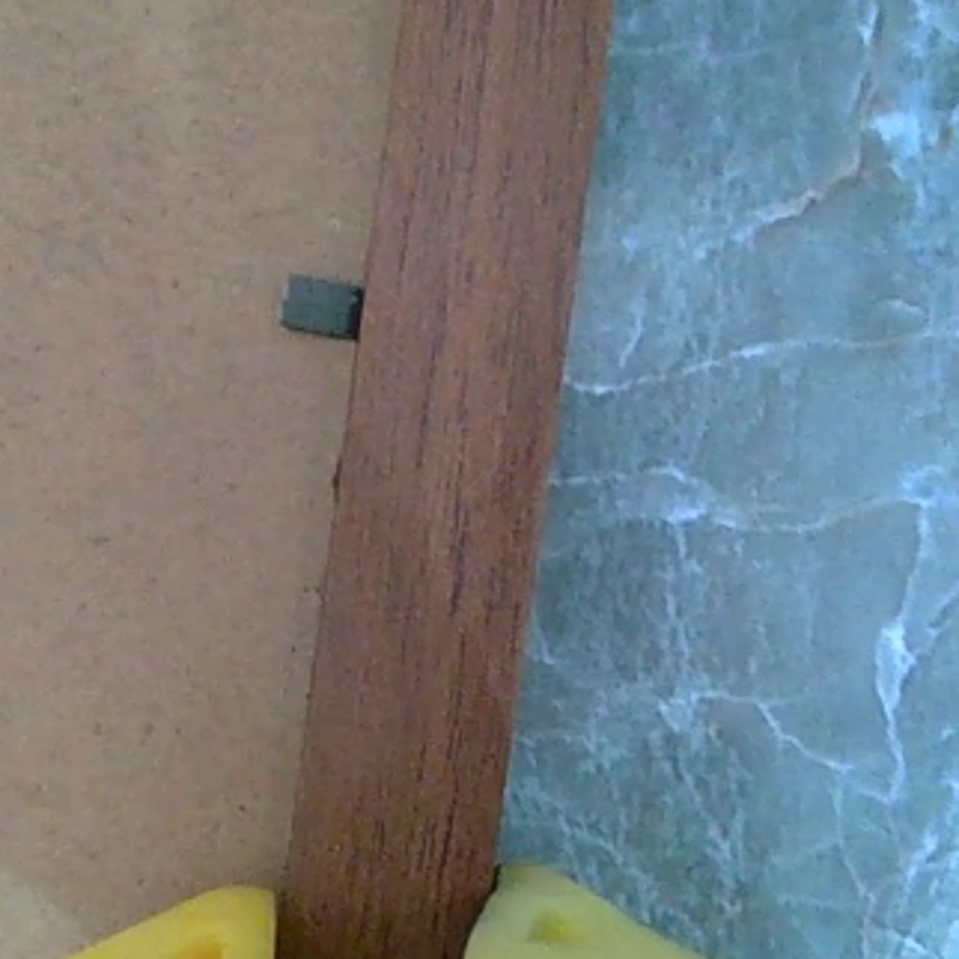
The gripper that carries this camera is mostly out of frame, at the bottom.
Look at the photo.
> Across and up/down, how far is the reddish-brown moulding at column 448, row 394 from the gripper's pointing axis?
0.5 cm right, 4.1 cm up
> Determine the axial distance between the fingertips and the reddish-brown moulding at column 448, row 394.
1.4 cm
